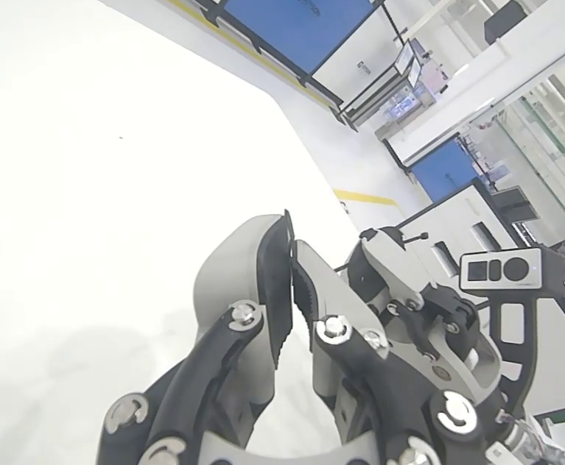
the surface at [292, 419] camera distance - 26.8 cm.
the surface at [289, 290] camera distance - 12.6 cm.
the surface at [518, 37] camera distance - 304.4 cm.
